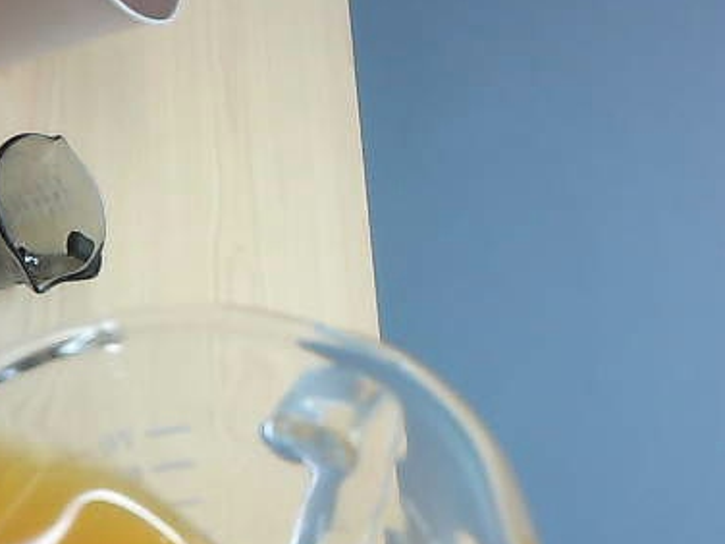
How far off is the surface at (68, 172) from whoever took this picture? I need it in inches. 14.2
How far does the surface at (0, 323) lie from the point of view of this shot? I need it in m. 0.378
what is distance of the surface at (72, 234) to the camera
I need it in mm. 368
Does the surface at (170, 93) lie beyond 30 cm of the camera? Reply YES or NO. YES
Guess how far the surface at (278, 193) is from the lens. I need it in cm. 61.8
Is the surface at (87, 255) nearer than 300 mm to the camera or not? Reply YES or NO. NO
